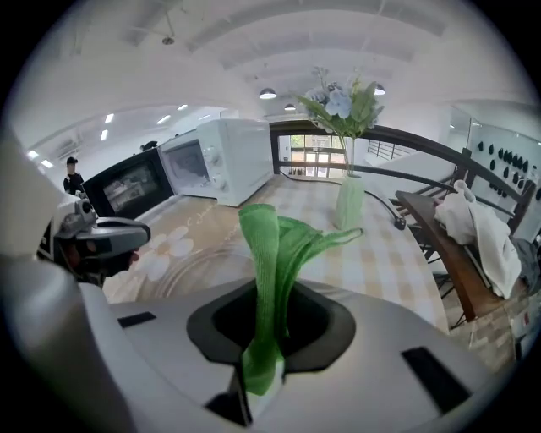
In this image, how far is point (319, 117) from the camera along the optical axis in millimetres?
201

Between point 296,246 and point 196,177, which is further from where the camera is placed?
point 196,177

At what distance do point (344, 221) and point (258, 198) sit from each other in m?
0.291

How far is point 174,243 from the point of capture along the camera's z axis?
0.931 ft

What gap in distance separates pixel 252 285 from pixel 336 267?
0.599ft

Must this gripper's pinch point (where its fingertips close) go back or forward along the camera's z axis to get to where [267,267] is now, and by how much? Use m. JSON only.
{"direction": "back", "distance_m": 0.022}

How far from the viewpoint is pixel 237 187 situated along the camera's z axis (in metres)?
0.363

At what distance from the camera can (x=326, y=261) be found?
218 millimetres

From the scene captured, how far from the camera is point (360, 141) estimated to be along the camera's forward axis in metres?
4.626

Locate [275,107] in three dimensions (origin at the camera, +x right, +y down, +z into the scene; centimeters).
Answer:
(12.3, -505.7, 497.4)

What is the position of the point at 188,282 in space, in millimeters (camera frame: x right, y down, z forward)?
(-160, 125, 197)

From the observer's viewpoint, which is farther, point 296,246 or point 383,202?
point 383,202

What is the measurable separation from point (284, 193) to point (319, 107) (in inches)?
12.41

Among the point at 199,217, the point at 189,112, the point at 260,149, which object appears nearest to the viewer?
the point at 199,217

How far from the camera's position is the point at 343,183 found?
23.4 cm

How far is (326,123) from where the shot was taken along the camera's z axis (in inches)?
8.12

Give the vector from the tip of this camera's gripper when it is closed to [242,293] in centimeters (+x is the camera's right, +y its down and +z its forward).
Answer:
(-1.3, -0.3, -3.3)

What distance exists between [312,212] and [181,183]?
61.5 cm

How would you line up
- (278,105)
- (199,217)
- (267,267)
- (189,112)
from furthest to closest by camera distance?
(278,105) > (189,112) > (199,217) > (267,267)

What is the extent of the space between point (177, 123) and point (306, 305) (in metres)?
5.203

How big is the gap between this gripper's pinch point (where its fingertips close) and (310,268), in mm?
134

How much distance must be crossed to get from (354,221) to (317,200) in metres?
0.168

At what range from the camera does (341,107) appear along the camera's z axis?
148mm

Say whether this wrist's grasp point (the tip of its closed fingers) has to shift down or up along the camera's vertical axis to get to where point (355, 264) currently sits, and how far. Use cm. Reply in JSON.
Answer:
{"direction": "down", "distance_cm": 3.7}

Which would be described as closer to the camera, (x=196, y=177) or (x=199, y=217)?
(x=199, y=217)

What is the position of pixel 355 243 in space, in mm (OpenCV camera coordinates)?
(175, 61, 243)

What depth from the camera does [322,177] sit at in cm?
58.2
